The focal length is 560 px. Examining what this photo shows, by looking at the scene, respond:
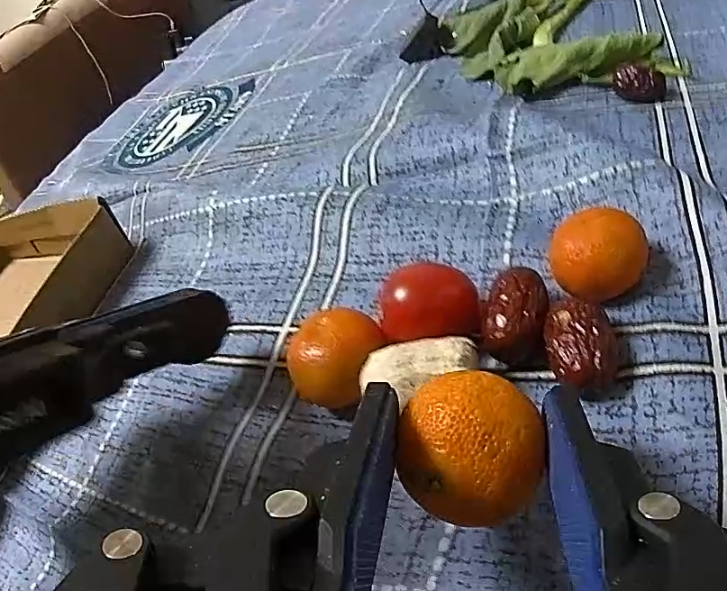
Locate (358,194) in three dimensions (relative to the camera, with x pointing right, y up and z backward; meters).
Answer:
(-0.003, 0.046, -0.252)

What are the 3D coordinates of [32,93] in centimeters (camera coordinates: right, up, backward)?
(-100.3, 55.4, -134.4)

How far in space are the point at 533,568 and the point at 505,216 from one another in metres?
0.136

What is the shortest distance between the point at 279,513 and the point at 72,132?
1744 mm

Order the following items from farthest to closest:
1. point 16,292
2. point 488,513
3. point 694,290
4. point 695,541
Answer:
point 16,292 > point 694,290 > point 488,513 > point 695,541

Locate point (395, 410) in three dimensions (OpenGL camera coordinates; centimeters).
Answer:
(0.7, -2.5, -11.7)

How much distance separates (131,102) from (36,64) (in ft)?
3.709

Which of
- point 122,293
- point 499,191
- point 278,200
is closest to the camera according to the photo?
point 499,191

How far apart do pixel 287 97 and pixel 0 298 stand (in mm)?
273

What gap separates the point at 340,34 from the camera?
0.459 m

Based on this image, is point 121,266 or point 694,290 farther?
point 121,266

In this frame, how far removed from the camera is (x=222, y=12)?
1.528 m

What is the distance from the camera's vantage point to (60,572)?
6.90 inches

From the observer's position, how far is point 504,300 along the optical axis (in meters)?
0.163

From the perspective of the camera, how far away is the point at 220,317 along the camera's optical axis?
0.184 metres

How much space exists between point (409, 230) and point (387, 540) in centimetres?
12.4

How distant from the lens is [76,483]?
0.206 meters

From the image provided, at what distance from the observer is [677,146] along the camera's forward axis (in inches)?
7.96

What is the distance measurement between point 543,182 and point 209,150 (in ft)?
0.844

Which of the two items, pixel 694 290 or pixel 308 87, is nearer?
pixel 694 290

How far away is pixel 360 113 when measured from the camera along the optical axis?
325 millimetres

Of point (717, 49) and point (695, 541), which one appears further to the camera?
point (717, 49)

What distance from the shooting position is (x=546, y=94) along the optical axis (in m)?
0.265
